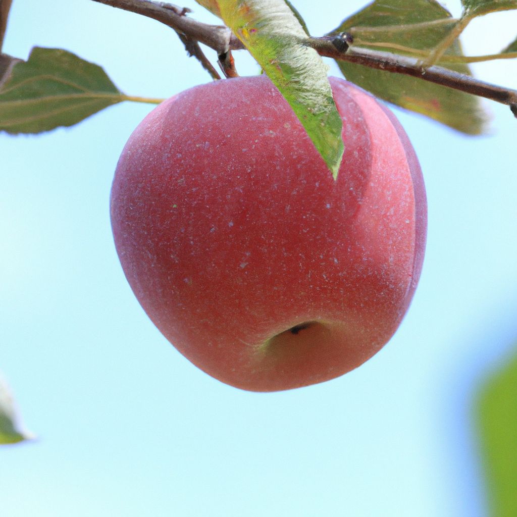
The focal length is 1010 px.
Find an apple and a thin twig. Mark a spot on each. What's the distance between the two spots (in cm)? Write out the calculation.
Apple: at (268, 233), depth ≈ 22.8 cm
Thin twig: at (198, 55), depth ≈ 26.4 cm
Offset in the image plane ≈ 5.1 cm
Depth offset = 26.4 - 22.8 = 3.6 cm
Distance = sqrt(offset in the image plane^2 + depth offset^2) = sqrt(5.1^2 + 3.6^2) = 6.2 cm
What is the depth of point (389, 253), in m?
0.239
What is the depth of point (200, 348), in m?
0.246
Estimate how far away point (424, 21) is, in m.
0.259
